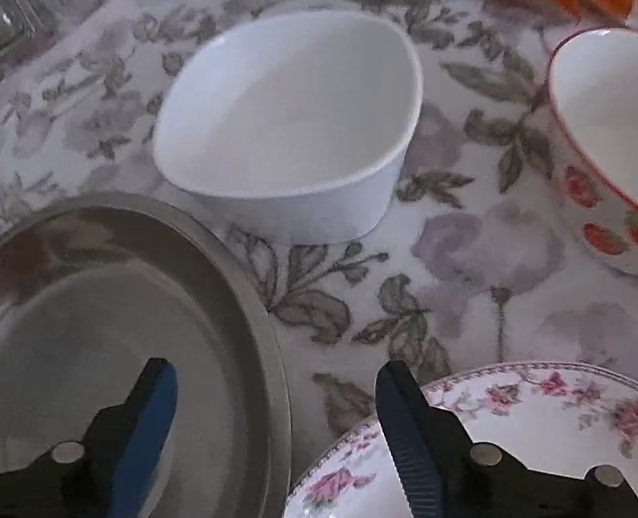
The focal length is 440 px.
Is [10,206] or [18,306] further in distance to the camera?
[10,206]

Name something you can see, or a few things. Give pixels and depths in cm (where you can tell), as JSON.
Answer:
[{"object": "wide steel dish", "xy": [92, 321], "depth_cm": 20.8}, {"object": "floral plate", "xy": [551, 464]}, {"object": "white bowl", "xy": [293, 127], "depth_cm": 23.6}]

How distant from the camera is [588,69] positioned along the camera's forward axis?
0.161m

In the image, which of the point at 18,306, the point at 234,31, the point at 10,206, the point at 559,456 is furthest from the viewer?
the point at 10,206

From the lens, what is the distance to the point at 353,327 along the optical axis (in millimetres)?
182

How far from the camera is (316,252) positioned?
20.2 centimetres

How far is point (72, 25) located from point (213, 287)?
37.1cm

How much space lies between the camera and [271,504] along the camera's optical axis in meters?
0.125

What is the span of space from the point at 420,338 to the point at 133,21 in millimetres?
384

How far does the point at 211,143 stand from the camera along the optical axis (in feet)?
0.674

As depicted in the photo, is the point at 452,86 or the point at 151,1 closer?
the point at 452,86

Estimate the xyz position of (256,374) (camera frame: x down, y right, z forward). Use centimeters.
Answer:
(4.3, -2.3, 15.8)

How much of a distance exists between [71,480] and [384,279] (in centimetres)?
14.7

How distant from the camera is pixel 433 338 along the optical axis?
6.79 inches

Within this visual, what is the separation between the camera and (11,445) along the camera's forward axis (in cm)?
18.2

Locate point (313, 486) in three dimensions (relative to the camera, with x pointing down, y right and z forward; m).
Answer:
(0.075, 0.000, 0.132)

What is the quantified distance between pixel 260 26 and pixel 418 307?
0.497 feet

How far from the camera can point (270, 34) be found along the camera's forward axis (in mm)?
198
